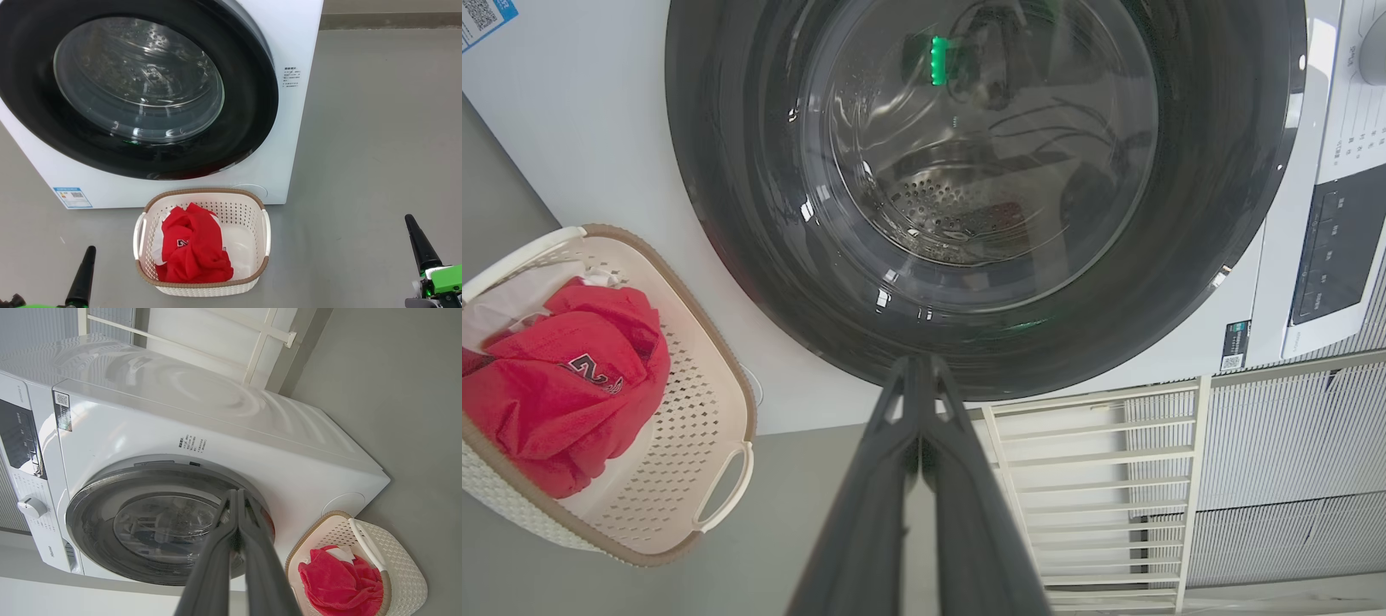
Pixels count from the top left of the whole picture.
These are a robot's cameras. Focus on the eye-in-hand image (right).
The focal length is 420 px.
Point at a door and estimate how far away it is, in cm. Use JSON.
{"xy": [731, 213], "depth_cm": 37.4}
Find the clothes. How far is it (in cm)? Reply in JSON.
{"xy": [560, 385], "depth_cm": 30.3}
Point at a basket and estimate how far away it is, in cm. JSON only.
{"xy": [714, 360], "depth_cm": 48.8}
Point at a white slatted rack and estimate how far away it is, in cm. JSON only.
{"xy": [1098, 480], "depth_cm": 175.2}
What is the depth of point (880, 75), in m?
0.363
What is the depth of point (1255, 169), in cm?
29.7
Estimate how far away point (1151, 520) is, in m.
1.787
